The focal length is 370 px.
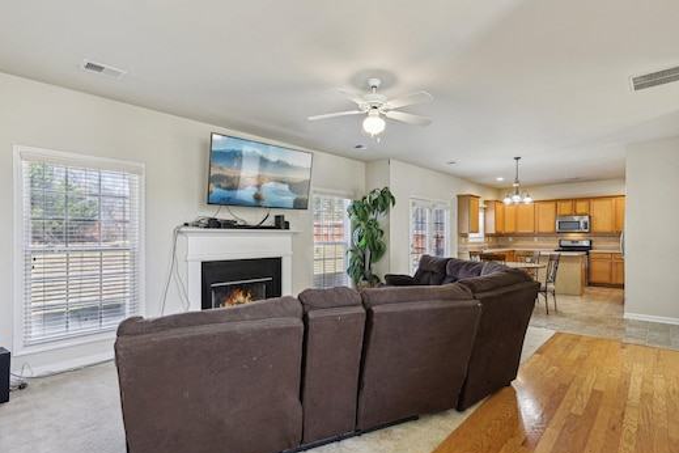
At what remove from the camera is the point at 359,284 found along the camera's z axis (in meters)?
6.22

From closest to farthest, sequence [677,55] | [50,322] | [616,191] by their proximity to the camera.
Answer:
[677,55] < [50,322] < [616,191]

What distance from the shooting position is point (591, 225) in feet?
28.2

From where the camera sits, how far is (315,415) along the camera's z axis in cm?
206

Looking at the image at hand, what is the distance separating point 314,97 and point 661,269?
516cm

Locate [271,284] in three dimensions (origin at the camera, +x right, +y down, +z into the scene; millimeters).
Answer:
(-910, 808, 5121)

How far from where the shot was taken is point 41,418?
2.61 meters

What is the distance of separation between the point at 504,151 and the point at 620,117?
73.1 inches

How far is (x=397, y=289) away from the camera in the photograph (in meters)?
2.21

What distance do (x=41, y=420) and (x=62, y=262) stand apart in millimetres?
1500

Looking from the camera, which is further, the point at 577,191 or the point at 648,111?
the point at 577,191

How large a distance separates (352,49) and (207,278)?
119 inches

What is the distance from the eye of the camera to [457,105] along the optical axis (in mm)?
3837

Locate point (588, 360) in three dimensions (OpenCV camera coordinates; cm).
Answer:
(245, 132, 342)

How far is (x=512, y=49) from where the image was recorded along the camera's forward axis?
2.69 meters

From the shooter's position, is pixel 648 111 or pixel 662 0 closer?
pixel 662 0

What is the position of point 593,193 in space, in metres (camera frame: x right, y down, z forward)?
(6.26, -0.81, 8.78)

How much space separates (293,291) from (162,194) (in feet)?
7.15

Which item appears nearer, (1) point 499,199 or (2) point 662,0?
(2) point 662,0

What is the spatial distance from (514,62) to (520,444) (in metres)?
2.70

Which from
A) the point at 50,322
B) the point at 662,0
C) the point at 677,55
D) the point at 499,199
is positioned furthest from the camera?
the point at 499,199

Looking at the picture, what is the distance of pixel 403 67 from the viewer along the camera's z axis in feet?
9.87

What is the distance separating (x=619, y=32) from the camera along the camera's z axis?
7.96ft
